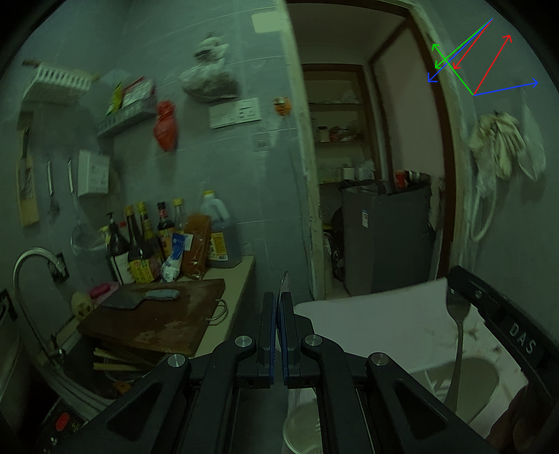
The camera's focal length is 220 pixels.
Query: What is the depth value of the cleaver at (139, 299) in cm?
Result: 46cm
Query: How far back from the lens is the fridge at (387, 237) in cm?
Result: 110cm
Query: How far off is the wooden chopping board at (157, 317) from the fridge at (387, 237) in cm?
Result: 115cm
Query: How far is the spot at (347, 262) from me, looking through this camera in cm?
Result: 158cm
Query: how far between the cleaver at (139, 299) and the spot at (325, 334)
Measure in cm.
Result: 45cm
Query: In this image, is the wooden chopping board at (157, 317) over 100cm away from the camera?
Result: no
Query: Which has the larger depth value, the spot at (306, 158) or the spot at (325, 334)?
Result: the spot at (306, 158)
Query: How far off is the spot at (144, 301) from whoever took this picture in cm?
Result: 46cm
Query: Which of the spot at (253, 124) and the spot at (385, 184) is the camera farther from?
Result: the spot at (385, 184)
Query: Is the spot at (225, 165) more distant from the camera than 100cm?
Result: no
